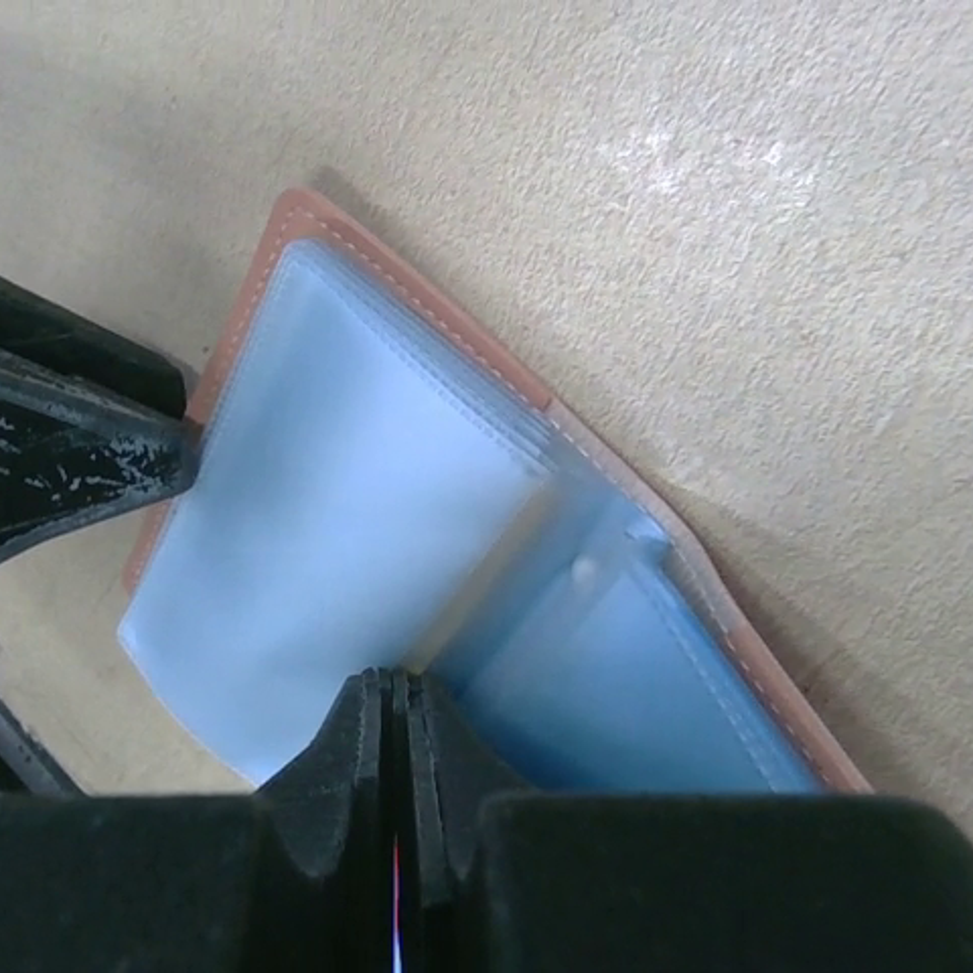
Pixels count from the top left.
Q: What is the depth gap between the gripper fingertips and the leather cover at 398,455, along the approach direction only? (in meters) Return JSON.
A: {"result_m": 0.016}
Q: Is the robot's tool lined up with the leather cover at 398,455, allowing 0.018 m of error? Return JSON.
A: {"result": false}
